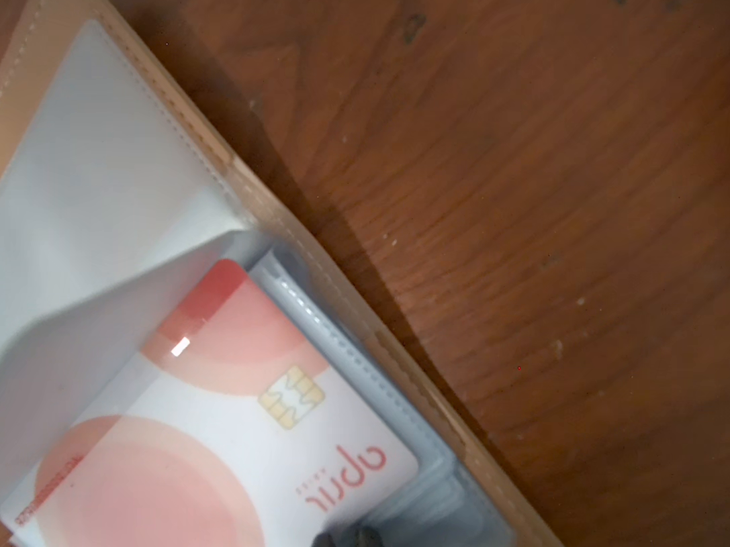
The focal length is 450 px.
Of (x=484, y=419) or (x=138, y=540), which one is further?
(x=138, y=540)

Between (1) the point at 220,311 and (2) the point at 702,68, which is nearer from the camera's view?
(2) the point at 702,68

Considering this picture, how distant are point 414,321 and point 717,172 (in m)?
0.055

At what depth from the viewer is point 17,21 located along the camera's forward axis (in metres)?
0.118

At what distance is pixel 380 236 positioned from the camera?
3.69 inches

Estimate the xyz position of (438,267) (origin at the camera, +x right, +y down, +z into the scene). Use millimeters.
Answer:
(14, -1, 91)

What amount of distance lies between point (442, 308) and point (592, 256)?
2.8cm

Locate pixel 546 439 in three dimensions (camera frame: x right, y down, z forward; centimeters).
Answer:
(3.4, 3.0, 8.7)

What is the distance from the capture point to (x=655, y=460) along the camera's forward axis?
3.20 inches

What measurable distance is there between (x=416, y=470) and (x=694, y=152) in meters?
0.071

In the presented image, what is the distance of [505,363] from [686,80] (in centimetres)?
5.3

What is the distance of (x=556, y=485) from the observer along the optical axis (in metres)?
0.087

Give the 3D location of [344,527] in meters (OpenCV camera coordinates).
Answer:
(-0.005, 0.051, 0.094)

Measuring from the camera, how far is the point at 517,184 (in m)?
0.085

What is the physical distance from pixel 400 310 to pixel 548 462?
1.55 inches

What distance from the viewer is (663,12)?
0.077 meters

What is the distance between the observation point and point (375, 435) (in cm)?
9.0

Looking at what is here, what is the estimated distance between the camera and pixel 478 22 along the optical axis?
0.280ft

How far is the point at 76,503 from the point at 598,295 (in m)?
0.132

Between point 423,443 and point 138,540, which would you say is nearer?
point 423,443

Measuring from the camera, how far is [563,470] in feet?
0.282
